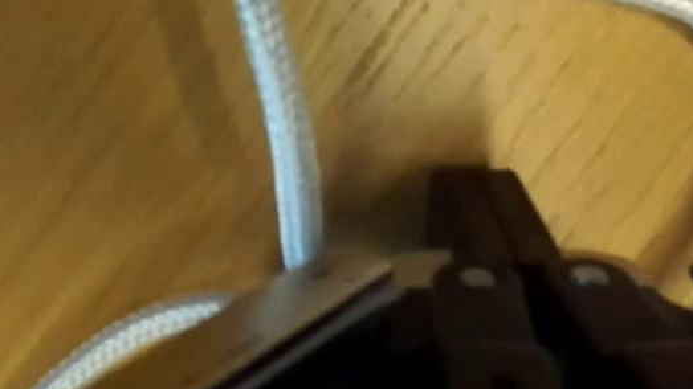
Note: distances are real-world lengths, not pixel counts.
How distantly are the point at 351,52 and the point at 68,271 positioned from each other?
59 mm

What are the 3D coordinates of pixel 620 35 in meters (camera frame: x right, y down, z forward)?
(0.048, -0.028, 0.171)

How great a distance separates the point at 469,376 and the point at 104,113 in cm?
8.1

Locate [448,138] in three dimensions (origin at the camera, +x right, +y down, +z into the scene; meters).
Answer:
(0.018, -0.010, 0.168)

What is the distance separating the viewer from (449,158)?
0.169 metres

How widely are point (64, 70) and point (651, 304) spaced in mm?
93

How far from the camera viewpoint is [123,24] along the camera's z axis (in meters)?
0.151

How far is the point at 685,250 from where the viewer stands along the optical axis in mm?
185

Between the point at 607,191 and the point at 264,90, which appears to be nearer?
the point at 264,90

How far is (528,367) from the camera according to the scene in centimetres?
10.1

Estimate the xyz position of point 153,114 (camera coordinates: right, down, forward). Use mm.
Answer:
(-31, -13, 156)

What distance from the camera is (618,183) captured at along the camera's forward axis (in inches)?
7.01

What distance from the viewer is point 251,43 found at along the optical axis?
15.4 cm

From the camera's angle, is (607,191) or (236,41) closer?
(236,41)

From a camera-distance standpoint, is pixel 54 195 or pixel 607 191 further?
pixel 607 191

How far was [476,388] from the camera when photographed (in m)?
0.097

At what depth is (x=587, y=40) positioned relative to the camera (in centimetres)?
17.0

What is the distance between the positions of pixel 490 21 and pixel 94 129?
6.8cm

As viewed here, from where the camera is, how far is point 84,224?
15.8cm

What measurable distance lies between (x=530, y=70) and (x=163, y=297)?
7.4cm
